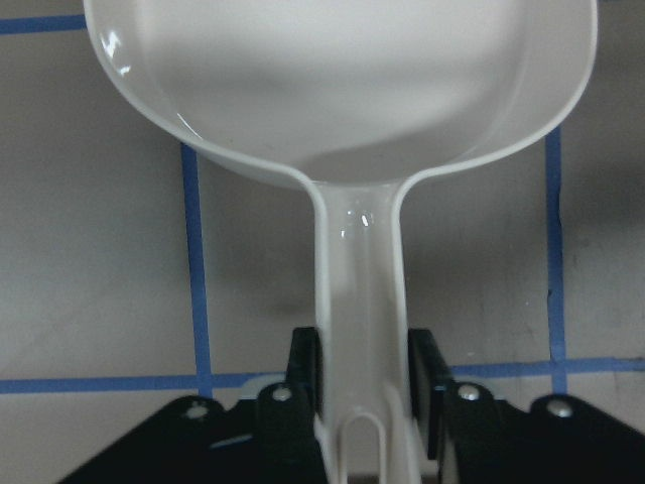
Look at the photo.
Operator: Give the 3D distance separating the spot at (468,38) and the spot at (147,61).
A) 5.1 cm
B) 8.5 cm
C) 3.0 cm
D) 14.3 cm
Robot: D) 14.3 cm
Operator: Give the depth of the spot at (602,209) relative to the camera.
A) 48.9 cm
B) 30.8 cm
Robot: B) 30.8 cm
Operator: what is distance of the spot at (362,387) to the camera
A) 8.4 cm
B) 15.3 cm
Robot: B) 15.3 cm
Operator: What depth would a depth sensor at the camera report for the spot at (147,61)?
A) 11.1 cm
B) 70.4 cm
C) 20.5 cm
D) 38.0 cm
Robot: C) 20.5 cm
Operator: For the log: distance between the spot at (602,209) and the spot at (433,395)?
A) 25.0 cm
B) 13.0 cm
Robot: A) 25.0 cm
